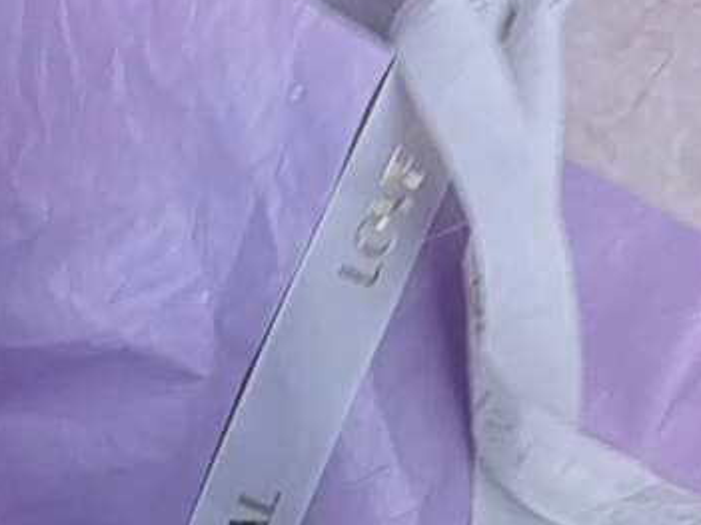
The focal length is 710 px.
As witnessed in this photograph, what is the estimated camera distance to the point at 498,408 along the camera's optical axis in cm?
15.5

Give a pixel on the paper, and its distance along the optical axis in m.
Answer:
(26,264), 0.149 m

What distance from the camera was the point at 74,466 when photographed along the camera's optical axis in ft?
0.520

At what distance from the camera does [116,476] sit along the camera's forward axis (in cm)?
16.1

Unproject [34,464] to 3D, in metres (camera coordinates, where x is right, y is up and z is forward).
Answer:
(-0.078, -0.048, 0.156)

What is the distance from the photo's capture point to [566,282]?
0.155 metres

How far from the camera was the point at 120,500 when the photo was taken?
0.161m

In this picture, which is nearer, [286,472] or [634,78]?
[286,472]

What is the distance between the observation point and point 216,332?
16.4 centimetres

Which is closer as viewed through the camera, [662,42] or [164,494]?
[164,494]

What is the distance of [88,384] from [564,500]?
0.385 feet

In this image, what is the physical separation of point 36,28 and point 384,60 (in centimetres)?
8.4

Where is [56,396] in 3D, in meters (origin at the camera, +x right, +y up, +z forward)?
(-0.070, -0.031, 0.156)

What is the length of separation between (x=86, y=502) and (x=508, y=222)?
0.121 m

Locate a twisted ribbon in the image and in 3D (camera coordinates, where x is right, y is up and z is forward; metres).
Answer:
(350,294), at (0.000, -0.008, 0.169)

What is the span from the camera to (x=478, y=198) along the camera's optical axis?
0.155 m

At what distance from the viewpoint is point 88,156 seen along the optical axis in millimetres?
154

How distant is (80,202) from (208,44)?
0.047 metres
